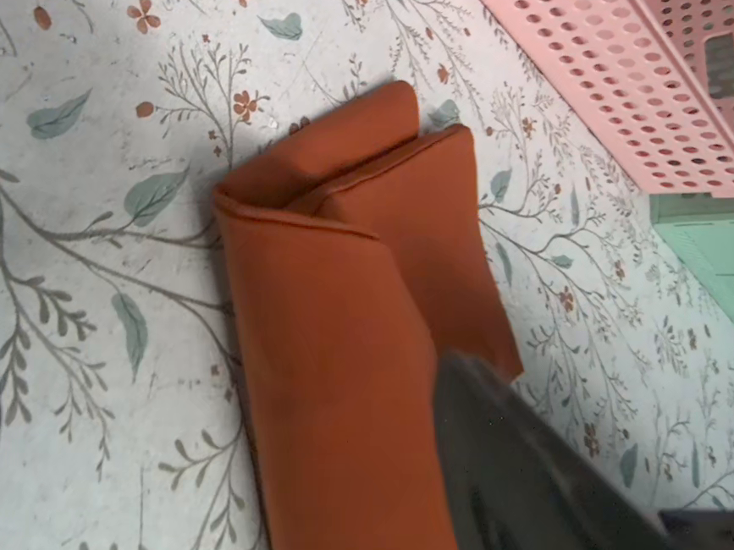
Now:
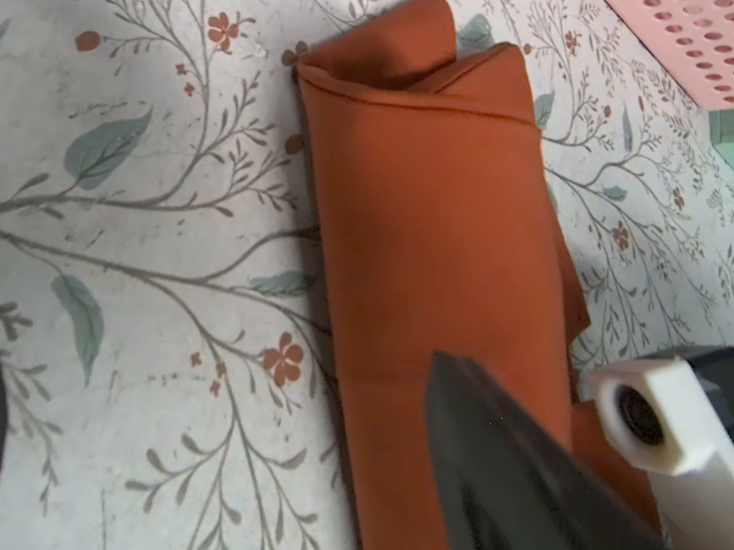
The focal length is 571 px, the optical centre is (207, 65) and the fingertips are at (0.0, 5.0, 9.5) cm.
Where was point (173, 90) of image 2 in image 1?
[205, 152]
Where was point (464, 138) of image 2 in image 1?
[419, 205]
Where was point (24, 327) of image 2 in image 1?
[90, 331]
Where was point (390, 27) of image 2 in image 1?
[376, 109]
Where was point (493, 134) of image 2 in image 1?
[443, 204]
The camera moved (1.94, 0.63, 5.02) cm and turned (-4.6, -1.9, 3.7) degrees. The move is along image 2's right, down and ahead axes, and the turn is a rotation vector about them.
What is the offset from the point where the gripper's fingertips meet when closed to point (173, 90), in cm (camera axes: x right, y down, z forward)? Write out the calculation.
Match in image 1: (205, 152)
Lens distortion: small
With the camera's turn undone = (205, 152) rotated by (4.6, 1.9, -3.7) degrees = (228, 105)
Disparity in x = 228 - 173 = 55 px
Pixels from centre = 228 - 207 = 21 px
Depth = (focal length * move right - pixels from centre * move ahead) / disparity = (571 * 1.94 - 21 * 5.02) / 55 = (1107.74 - 105.42) / 55 = 1002.32 / 55 = 18.2 cm
Right of the camera = (x - centre x) * depth / focal length = (173 - 207) * 18.2 / 571 = -1.1 cm
Down from the camera = (y - centre y) * depth / focal length = (90 - 65) * 18.2 / 571 = 0.8 cm
Offset = (right, down, depth) - fingertips = (-1.1, 0.8, 18.2) - (0.0, 5.0, 9.5) = (-1.1, -4.2, 8.7) cm
Between the fingers? no
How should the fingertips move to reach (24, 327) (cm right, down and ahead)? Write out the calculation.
Match in image 1: (90, 331)
Lens distortion: small
With the camera's turn undone = (90, 331) rotated by (4.6, 1.9, -3.7) degrees = (128, 282)
Disparity in x = 128 - 24 = 104 px
Pixels from centre = 128 - 207 = -79 px
Depth = (focal length * move right - pixels from centre * move ahead) / disparity = (571 * 1.94 - (-79) * 5.02) / 104 = (1107.74 - (-396.58)) / 104 = 1504.32 / 104 = 14.5 cm
Right of the camera: about -4.7 cm
Down from the camera: about 6.2 cm
Offset = (right, down, depth) - fingertips = (-4.7, 6.2, 14.5) - (0.0, 5.0, 9.5) = (-4.7, 1.2, 5.0) cm
Between the fingers? no
